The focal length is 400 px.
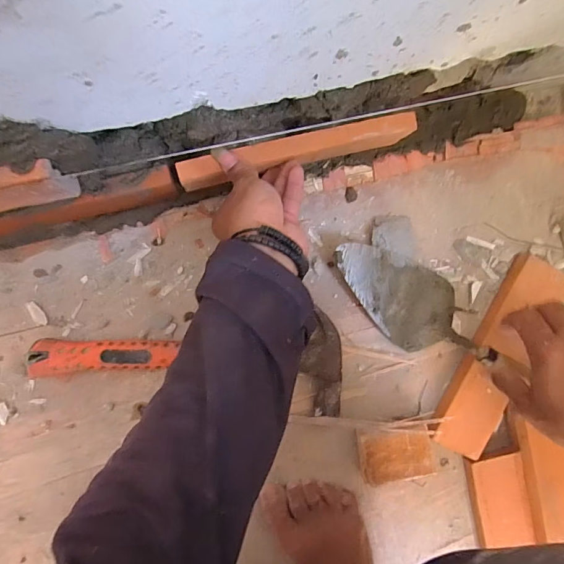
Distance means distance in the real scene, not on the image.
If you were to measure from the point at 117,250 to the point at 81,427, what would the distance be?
19.1 cm

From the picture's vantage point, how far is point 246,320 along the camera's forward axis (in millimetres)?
256

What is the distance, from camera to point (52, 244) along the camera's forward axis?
41.8 cm

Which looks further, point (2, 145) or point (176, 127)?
point (176, 127)

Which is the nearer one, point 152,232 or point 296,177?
point 296,177

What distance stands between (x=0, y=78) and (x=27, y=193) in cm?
10.2

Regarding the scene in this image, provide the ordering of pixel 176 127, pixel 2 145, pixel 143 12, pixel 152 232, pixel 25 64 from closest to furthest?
pixel 143 12 → pixel 25 64 → pixel 2 145 → pixel 176 127 → pixel 152 232

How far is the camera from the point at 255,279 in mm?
269

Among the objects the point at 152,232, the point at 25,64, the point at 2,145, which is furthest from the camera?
the point at 152,232

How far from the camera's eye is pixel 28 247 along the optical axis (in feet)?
1.364

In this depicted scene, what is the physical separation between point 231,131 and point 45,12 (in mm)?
188

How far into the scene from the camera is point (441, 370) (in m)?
0.451

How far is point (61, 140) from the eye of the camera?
0.302 meters

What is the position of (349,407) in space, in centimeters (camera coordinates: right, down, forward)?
(7.5, 13.9, 44.5)

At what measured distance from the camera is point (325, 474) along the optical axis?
438 millimetres

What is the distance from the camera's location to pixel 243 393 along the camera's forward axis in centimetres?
23.7

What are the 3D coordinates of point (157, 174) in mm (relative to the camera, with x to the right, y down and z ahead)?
(-114, -99, 368)

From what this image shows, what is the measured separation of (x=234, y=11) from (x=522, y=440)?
480mm

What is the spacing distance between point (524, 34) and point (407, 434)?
0.369 metres

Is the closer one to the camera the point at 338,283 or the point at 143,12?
the point at 143,12

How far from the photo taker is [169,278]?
428 millimetres

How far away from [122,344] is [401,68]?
1.173 ft

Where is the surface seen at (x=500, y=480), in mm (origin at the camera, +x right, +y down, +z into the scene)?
(239, 218, 440)
